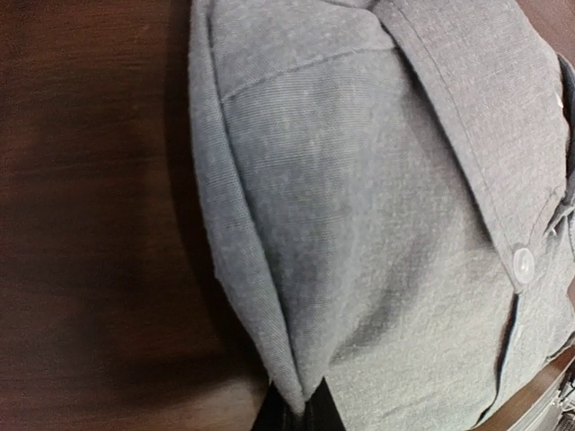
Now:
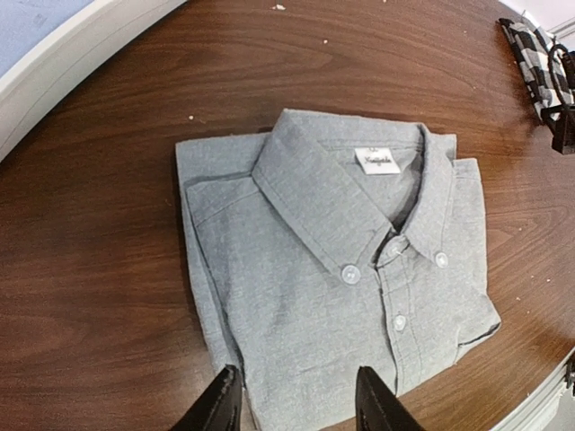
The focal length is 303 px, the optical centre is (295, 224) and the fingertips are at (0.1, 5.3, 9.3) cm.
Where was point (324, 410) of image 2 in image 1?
out of view
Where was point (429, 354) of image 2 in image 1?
[526, 374]
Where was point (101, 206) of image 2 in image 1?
out of view
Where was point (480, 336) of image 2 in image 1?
[561, 347]
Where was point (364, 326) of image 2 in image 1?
[482, 342]
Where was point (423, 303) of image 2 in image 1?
[538, 306]
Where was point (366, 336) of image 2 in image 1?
[479, 356]
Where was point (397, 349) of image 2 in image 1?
[506, 372]
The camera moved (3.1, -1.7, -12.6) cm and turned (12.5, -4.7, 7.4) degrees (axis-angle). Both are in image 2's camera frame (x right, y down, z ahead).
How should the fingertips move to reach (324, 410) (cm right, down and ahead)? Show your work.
In image 1: out of view, so can't triangulate
Depth ≈ 18.7 cm
Right of the camera ≈ 2.1 cm
Down from the camera ≈ 13.2 cm
Offset = (right, down, depth) − fingertips = (2.1, 13.2, 18.7) − (0.1, 5.3, 9.3) = (2.0, 7.9, 9.4) cm
Between the fingers? no
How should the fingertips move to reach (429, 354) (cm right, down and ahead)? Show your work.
In image 1: (526, 374)
Lens distortion: too large to triangulate
Depth ≈ 21.1 cm
Right of the camera ≈ 10.8 cm
Down from the camera ≈ 10.4 cm
Offset = (right, down, depth) − fingertips = (10.8, 10.4, 21.1) − (0.1, 5.3, 9.3) = (10.7, 5.1, 11.8) cm
Between the fingers? no
